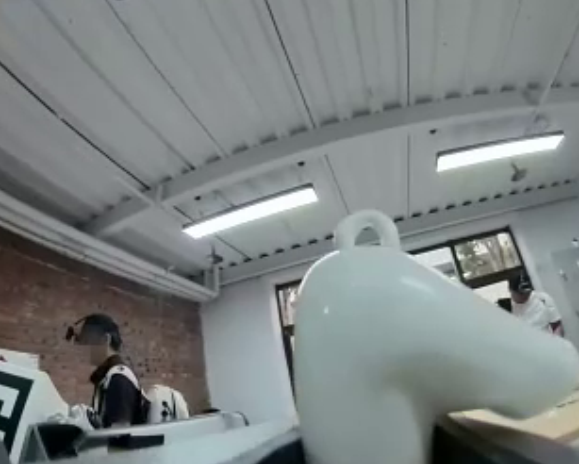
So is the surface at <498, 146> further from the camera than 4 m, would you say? no
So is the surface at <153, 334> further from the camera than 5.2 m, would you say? no
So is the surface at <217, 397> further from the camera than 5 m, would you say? no
